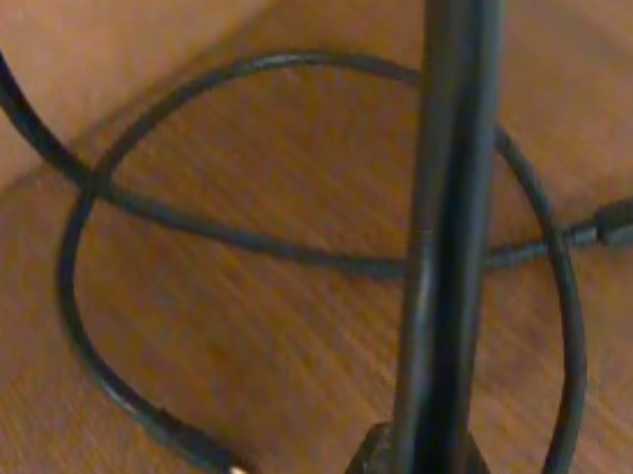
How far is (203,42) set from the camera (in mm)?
339

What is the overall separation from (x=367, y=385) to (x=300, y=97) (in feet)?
0.430

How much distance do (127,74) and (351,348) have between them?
0.159m

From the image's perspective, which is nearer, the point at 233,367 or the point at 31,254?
the point at 233,367

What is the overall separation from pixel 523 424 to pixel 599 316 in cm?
4.3

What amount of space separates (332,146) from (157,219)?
0.234 ft

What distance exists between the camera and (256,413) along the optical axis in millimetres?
240

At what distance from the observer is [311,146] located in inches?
11.67

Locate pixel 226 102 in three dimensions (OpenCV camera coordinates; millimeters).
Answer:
(-36, -57, 321)

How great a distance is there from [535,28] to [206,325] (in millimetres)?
179

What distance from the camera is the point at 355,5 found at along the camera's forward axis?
337 mm

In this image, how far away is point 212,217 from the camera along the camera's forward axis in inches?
11.36

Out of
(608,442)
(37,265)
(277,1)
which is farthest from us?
(277,1)

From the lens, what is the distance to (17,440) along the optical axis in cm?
25.6

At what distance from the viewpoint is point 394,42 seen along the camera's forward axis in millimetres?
318

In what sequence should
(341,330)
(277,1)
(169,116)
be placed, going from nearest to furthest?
(341,330) → (169,116) → (277,1)

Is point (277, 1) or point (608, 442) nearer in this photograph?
point (608, 442)

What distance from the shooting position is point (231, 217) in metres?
0.287

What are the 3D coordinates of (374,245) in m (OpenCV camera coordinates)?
(0.021, 0.003, 0.264)

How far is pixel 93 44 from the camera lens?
1.011 ft

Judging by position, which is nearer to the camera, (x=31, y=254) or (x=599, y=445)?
(x=599, y=445)

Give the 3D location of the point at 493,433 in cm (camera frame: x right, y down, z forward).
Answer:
(5.2, 5.8, 21.8)

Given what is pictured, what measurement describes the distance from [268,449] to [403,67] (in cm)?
16.1
